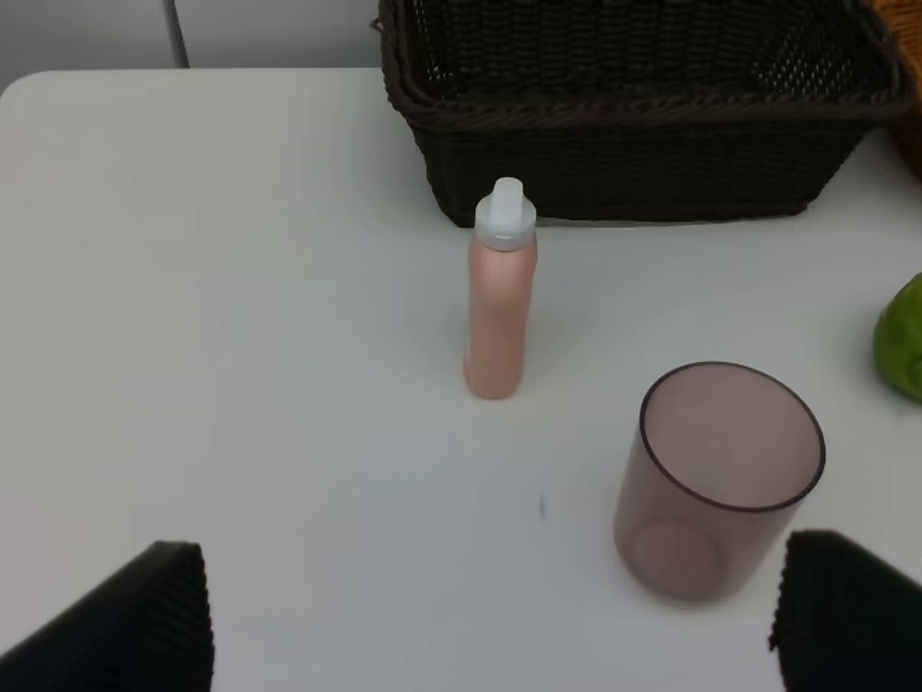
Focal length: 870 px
Under 70 centimetres from my fingertips to the pink bottle? -> Yep.
